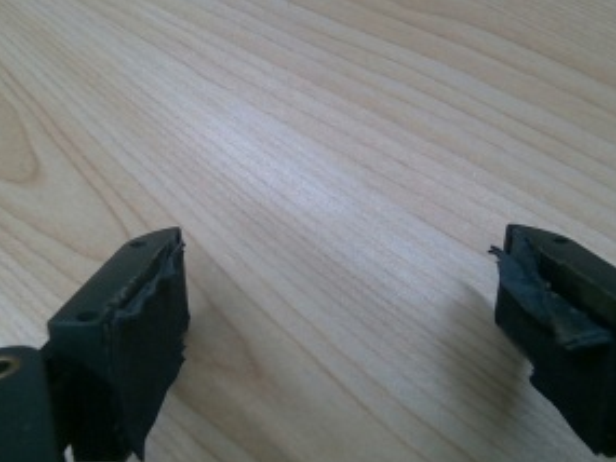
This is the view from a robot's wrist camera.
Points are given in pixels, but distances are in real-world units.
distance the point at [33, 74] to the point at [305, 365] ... 12.3 cm.
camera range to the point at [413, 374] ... 10.0 cm.
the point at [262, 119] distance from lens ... 13.5 cm.
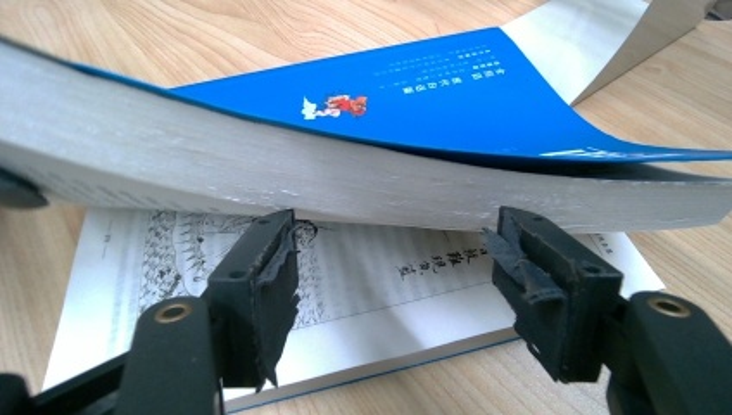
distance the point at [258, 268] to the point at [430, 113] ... 14.3 cm.
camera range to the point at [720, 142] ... 20.5 cm.
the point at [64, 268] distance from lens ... 18.7 cm.
